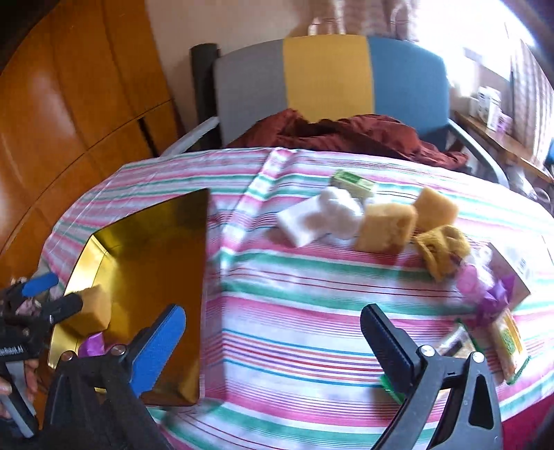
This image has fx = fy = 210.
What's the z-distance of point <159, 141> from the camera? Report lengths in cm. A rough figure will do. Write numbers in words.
One hundred eleven centimetres
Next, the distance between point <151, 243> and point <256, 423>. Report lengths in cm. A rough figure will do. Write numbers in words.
Thirty-one centimetres
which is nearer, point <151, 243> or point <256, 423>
Point <256, 423>
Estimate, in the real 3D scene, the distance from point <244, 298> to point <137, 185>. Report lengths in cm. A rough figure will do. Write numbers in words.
Fifty-two centimetres
